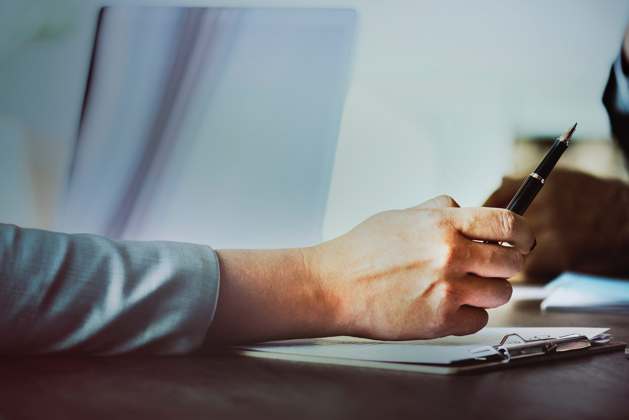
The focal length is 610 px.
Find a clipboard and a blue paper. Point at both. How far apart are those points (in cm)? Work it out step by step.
Clipboard: at (474, 364), depth: about 37.1 cm
Blue paper: at (601, 295), depth: about 73.8 cm
Offset across the image: about 25.7 cm
Depth offset = 73.8 - 37.1 = 36.7 cm
Straight-line distance = sqrt(offset across the image^2 + depth offset^2) = sqrt(25.7^2 + 36.7^2) = 44.8 cm
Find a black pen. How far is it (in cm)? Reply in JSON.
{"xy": [539, 175], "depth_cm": 45.3}
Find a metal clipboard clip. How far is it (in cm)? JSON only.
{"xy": [536, 346], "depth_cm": 41.0}
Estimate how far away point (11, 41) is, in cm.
78.1
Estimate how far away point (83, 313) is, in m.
0.376
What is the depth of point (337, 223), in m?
0.968
